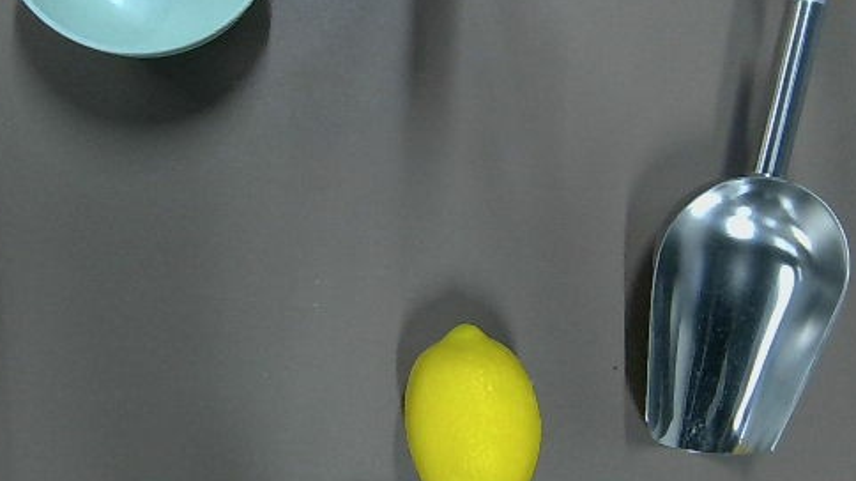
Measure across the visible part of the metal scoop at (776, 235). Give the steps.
Real size ≈ 8.4 cm
Endpoints: (694, 200), (848, 266)
Size in the image = √((848 - 694)² + (266 - 200)²) = 168 px
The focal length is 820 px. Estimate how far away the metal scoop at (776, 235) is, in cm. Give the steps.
Distance from the camera = focal length · real size / size in the image = 820 · 8.4 / 168 = 41.0 cm
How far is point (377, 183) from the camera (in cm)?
44.0
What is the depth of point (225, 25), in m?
0.39
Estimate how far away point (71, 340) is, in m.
0.42
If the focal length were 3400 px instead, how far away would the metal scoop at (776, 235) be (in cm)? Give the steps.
Distance from the camera = focal length · real size / size in the image = 3400 · 8.4 / 168 = 170.0 cm
